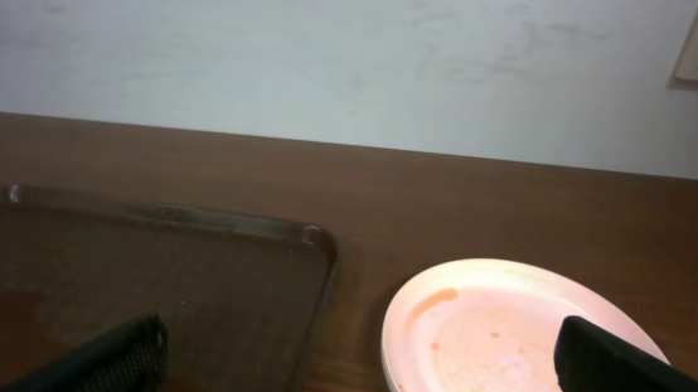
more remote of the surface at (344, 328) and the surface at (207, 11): The surface at (207, 11).
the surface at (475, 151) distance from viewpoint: 615 millimeters.
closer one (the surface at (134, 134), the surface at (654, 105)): The surface at (654, 105).
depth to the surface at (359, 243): 416 millimeters.
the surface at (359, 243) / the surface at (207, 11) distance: 403 millimeters.
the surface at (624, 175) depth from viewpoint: 582 millimeters.
